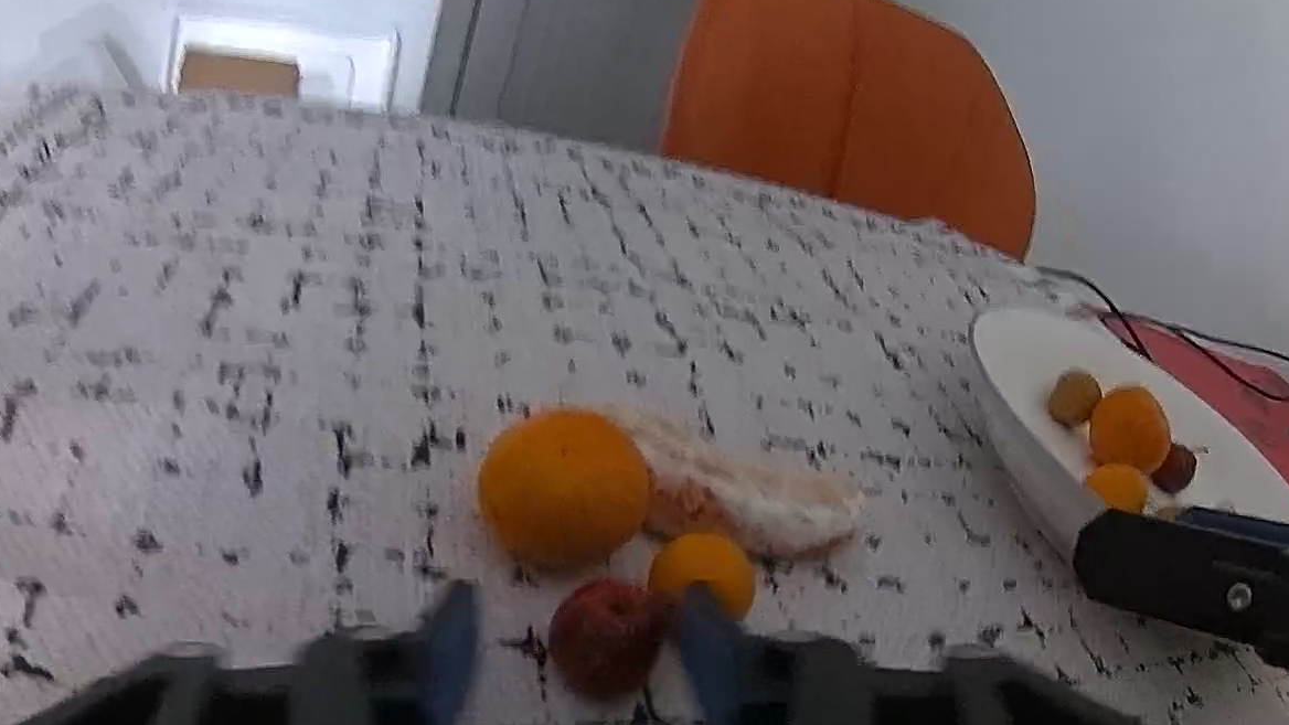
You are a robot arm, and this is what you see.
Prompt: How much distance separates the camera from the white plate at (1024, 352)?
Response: about 33 cm

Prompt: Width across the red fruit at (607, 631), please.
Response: about 2 cm

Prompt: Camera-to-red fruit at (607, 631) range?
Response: about 16 cm

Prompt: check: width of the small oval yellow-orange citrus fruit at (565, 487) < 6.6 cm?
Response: yes

